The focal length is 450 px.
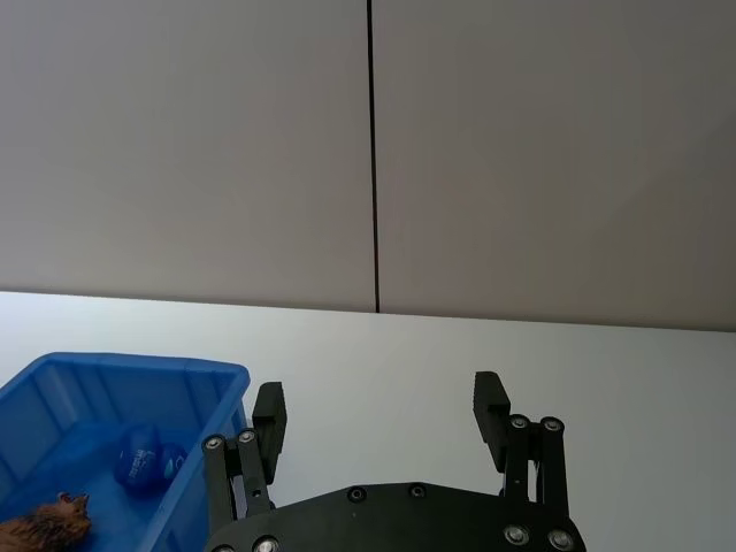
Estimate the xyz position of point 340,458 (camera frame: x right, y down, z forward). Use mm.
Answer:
(-19, 141, 350)

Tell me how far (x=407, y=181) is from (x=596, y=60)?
0.191 meters

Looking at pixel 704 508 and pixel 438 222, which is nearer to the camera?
pixel 704 508

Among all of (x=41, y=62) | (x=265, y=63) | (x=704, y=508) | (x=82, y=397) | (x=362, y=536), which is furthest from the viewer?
(x=41, y=62)

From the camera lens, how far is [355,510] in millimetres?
112

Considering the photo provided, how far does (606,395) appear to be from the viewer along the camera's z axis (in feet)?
1.310

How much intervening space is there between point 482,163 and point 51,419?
1.418ft

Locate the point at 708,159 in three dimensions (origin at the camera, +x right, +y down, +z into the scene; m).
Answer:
(0.307, -0.105, 0.401)

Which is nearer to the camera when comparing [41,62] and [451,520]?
[451,520]

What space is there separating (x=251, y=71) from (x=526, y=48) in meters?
0.248

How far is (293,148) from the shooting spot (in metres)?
0.453

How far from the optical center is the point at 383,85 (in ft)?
1.357

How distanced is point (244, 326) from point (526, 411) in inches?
11.89

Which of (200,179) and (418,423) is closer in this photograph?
(418,423)

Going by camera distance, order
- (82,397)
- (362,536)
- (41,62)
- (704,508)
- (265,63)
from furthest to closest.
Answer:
(41,62)
(265,63)
(82,397)
(704,508)
(362,536)

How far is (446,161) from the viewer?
1.434 feet

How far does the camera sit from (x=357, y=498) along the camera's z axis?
11.7cm

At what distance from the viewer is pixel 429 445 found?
0.358 metres

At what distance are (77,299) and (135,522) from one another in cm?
34.9

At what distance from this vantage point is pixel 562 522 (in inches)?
4.33

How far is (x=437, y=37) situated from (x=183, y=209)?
317 mm

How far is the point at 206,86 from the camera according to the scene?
0.436 metres

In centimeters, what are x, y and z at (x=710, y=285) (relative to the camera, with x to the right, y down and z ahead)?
(34.9, 0.9, 45.6)
